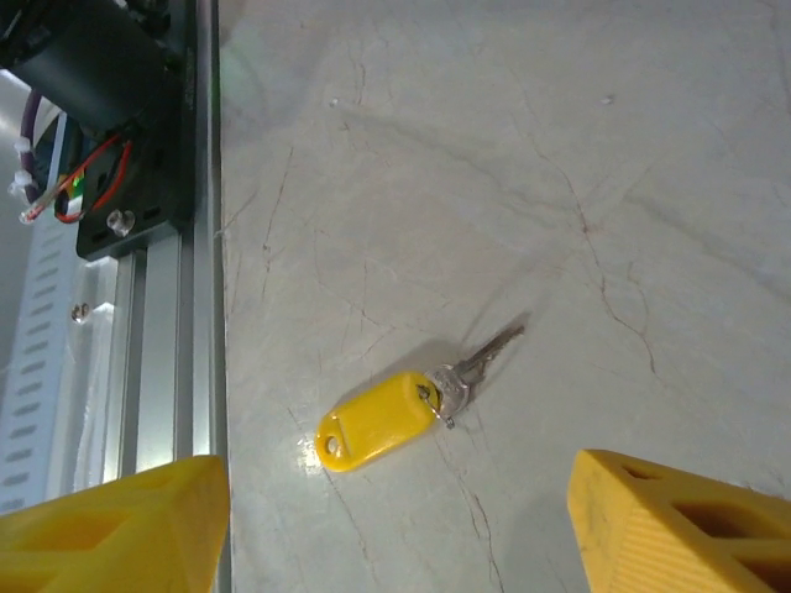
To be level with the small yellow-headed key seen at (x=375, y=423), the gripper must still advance 6.2 centimeters.
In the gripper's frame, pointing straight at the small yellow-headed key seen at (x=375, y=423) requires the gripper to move down.
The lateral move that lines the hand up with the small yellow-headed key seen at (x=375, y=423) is 0.7 centimeters left.
